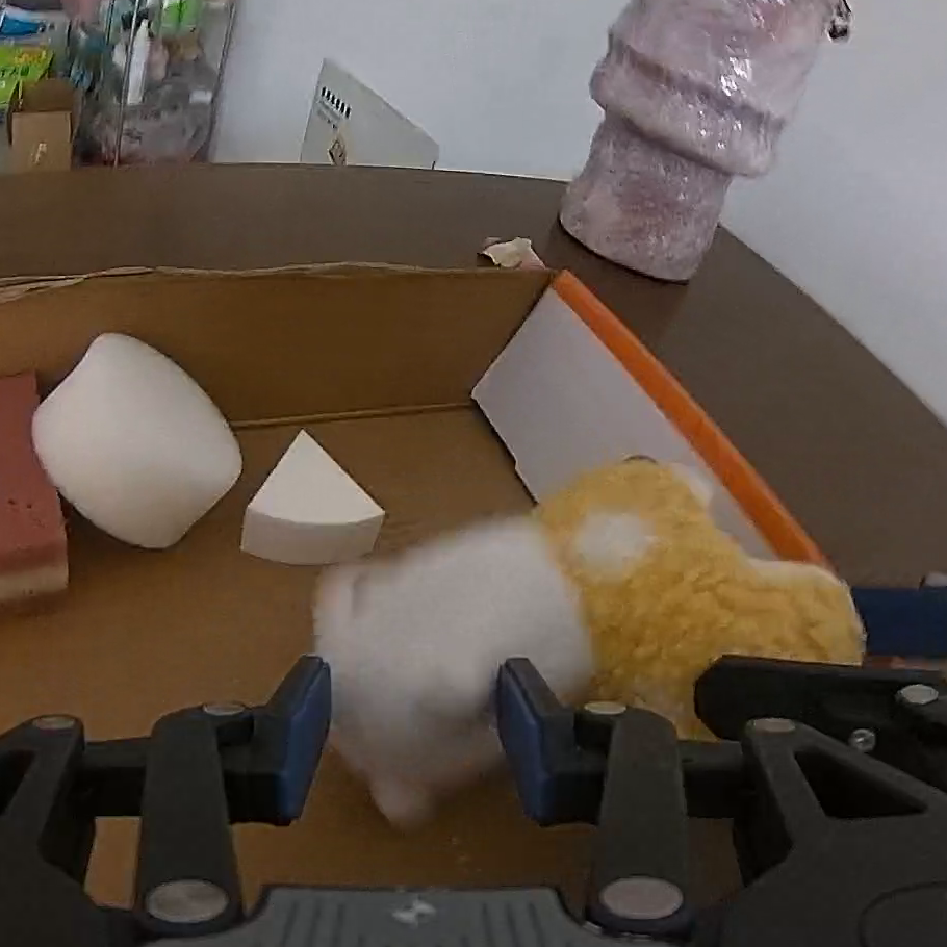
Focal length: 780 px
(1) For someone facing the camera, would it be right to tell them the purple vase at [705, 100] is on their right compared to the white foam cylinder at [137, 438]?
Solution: No
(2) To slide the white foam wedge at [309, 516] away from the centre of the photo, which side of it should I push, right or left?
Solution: Right
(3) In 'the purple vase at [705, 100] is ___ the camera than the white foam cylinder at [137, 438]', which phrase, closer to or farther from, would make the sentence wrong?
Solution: Closer to
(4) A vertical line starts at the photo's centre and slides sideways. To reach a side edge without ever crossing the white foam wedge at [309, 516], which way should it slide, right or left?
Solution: Right
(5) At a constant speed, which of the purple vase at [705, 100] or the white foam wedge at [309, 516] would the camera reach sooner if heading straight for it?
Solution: The white foam wedge
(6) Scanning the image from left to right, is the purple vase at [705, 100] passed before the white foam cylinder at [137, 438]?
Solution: No
